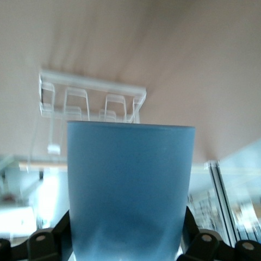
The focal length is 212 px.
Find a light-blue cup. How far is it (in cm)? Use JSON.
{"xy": [130, 185], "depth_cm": 11.6}
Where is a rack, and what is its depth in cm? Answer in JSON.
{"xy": [92, 100], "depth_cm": 50.4}
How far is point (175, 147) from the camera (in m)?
0.118
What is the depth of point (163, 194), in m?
0.121
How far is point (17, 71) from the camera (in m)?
0.402
